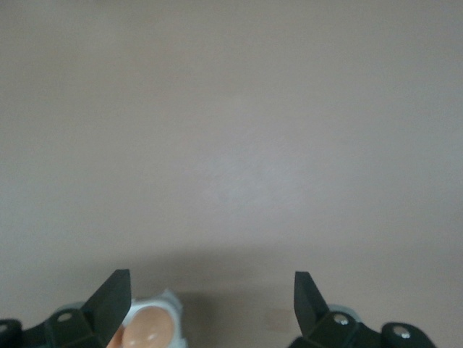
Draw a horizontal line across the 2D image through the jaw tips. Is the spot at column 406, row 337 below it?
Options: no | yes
yes
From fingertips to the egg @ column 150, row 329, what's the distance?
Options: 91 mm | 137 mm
137 mm
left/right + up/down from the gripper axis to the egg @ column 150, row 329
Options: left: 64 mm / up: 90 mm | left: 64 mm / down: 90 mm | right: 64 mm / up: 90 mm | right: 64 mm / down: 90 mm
left: 64 mm / down: 90 mm
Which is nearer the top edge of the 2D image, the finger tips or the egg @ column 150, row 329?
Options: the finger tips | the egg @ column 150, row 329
the finger tips
